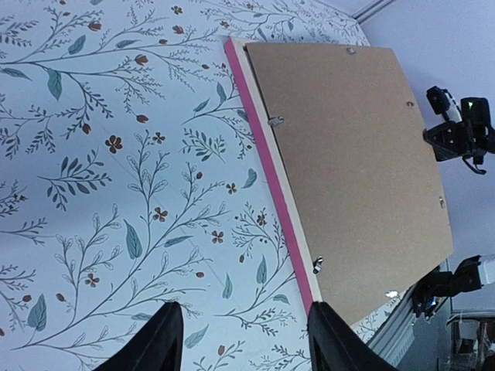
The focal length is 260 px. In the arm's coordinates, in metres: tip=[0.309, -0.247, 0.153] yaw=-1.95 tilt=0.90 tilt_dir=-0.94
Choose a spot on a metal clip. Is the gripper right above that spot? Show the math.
Metal clip: pixel (317, 264)
Spot straight below the gripper: (152, 278)
Offset right in the picture ≈ 0.185 m
Offset up in the picture ≈ 0.011 m
Picture right, in the arm's axes = (cos(yaw), sin(yaw)) = (cos(-1.95), sin(-1.95)) = (-0.370, -0.929)
Picture up, in the arm's axes = (-sin(yaw), cos(yaw)) = (0.929, -0.370)
Move = offset right · picture right + offset up · picture up = 0.185 · (-0.370, -0.929) + 0.011 · (0.929, -0.370) = (-0.058, -0.176) m
New position = tip + move = (0.309, -0.247) + (-0.058, -0.176) = (0.251, -0.423) m
Distance to move = √((-0.058)² + (-0.176)²) = 0.185 m
Lined up (within 0.02 m)? 0.185 ≥ 0.02, so no
